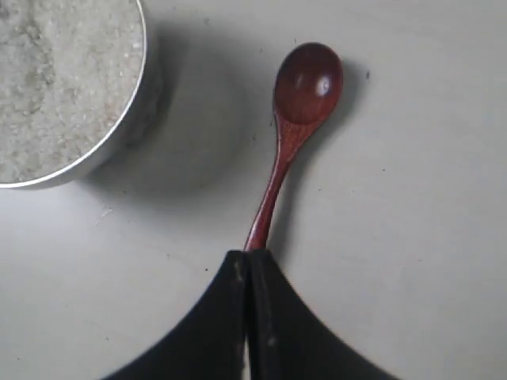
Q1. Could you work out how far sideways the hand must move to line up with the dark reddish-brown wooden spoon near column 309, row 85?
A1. 1.4in right

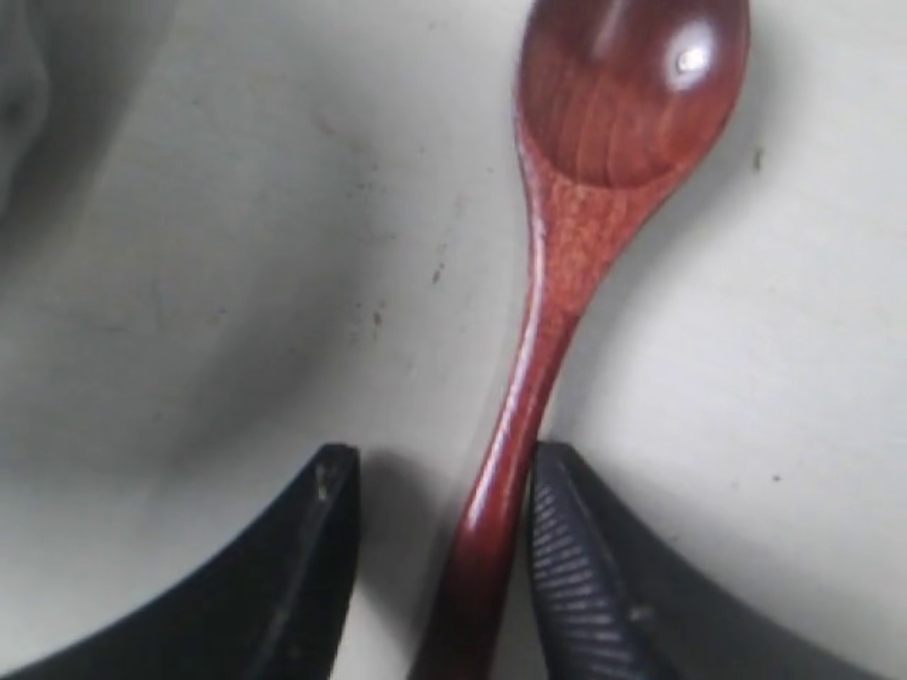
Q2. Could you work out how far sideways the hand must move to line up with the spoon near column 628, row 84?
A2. 1.1in right

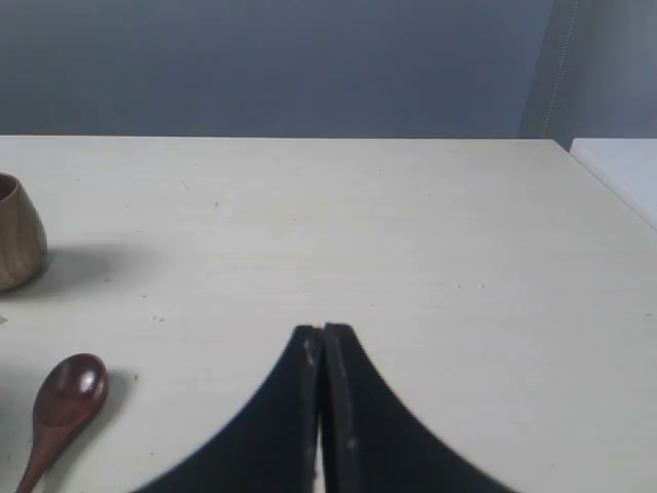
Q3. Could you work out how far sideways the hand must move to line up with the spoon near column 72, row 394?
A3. 5.9in left

